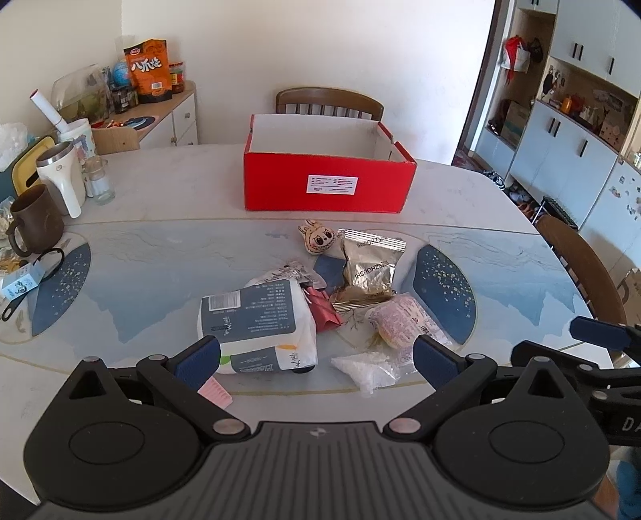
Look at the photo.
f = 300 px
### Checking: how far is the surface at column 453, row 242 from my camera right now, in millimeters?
About 493 millimeters from the camera.

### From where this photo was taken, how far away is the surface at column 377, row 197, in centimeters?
The camera is 49.5 centimeters from the surface at column 377, row 197.

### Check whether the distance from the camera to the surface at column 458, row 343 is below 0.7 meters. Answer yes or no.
Yes

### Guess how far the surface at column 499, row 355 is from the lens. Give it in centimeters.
Approximately 33.5 centimeters.

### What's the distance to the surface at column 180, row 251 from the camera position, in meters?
Roughly 0.409 meters.

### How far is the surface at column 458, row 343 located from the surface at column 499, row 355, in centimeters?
They're about 6.7 centimeters apart.

